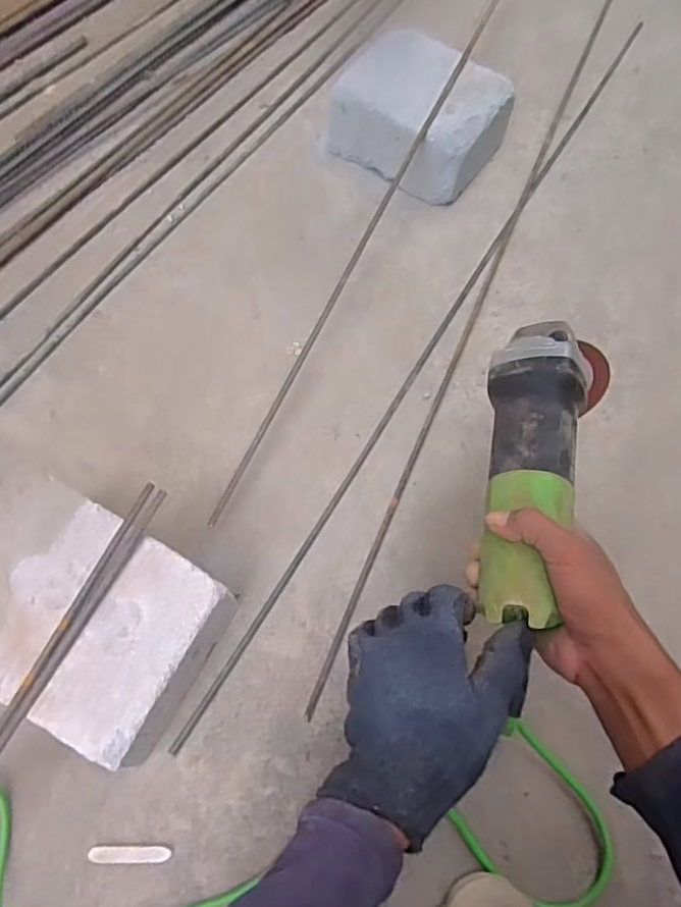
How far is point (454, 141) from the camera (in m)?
0.774
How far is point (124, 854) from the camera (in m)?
0.502
